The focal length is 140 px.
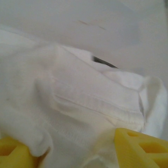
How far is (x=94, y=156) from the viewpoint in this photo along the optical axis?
8.5 cm

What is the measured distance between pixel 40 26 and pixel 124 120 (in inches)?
4.43

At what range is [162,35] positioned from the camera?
1.463ft

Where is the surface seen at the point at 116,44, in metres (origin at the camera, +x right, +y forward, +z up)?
(0.054, 0.231, 0.066)

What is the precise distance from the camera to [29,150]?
0.068 metres

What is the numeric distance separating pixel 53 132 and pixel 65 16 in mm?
129

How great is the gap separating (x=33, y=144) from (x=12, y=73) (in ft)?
0.134

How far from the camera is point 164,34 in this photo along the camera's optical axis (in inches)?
18.41

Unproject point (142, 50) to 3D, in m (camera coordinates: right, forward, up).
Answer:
(0.129, 0.311, 0.074)

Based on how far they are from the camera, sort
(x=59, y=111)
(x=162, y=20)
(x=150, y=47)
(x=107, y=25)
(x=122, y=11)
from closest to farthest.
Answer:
1. (x=59, y=111)
2. (x=107, y=25)
3. (x=122, y=11)
4. (x=150, y=47)
5. (x=162, y=20)

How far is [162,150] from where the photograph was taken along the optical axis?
0.067 m

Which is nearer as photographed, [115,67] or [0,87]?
[0,87]

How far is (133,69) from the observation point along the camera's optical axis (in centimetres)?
26.9

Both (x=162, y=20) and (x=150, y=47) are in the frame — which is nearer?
(x=150, y=47)

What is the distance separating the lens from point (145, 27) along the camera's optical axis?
34.2 cm

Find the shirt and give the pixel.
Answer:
(69,98)

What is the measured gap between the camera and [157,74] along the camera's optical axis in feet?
1.228
